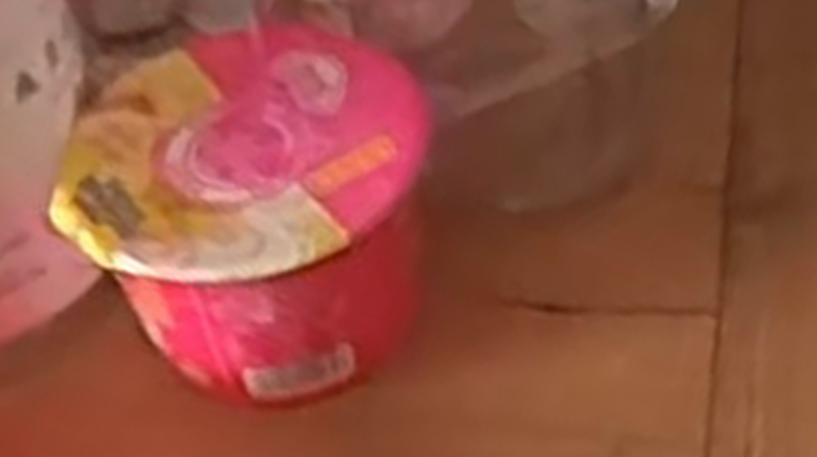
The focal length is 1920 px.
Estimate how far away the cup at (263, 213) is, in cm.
53.9
